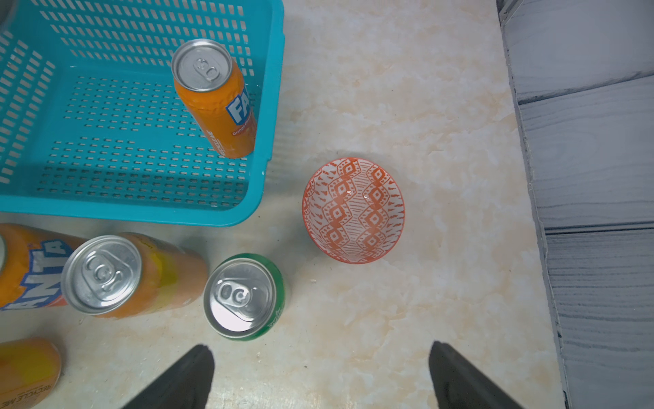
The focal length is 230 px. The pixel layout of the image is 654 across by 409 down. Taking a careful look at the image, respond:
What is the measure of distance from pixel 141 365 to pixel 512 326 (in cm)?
44.7

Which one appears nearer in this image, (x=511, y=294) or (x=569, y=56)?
(x=511, y=294)

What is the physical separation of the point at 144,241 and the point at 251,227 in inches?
4.83

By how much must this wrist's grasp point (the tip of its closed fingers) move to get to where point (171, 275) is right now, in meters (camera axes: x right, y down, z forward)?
(-0.133, -0.003, 0.106)

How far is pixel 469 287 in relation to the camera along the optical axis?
0.30m

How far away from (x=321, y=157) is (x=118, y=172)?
266mm

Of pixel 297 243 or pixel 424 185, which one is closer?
pixel 297 243

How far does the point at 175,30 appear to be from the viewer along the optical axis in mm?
288

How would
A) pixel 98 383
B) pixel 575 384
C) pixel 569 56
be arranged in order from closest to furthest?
pixel 98 383 < pixel 575 384 < pixel 569 56

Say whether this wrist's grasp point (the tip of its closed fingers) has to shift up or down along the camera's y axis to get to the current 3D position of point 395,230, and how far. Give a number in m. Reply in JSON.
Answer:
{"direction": "up", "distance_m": 0.037}

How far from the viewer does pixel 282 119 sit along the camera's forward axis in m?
0.34

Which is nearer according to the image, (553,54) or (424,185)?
(424,185)

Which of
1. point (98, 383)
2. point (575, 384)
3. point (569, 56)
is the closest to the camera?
point (98, 383)

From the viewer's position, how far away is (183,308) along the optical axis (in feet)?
0.89

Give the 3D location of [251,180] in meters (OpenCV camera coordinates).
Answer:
(-0.063, -0.030, 0.201)

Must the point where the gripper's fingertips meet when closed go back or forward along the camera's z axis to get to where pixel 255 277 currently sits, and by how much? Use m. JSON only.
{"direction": "forward", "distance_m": 0.082}

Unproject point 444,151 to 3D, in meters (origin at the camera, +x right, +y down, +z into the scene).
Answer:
(0.182, -0.092, 0.343)

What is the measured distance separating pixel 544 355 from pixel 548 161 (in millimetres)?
253

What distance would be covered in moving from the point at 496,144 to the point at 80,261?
1.649 feet

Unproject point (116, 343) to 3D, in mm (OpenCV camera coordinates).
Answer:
(-233, 132, 257)

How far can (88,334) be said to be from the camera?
0.26m

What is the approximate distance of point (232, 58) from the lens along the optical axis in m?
0.21

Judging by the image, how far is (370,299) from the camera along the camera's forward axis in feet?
0.94

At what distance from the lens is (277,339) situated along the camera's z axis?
26.9 cm

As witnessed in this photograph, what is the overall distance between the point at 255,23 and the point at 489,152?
0.36 meters

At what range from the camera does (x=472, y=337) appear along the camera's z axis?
0.28 meters

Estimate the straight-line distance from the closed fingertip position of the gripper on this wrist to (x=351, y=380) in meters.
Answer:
0.21
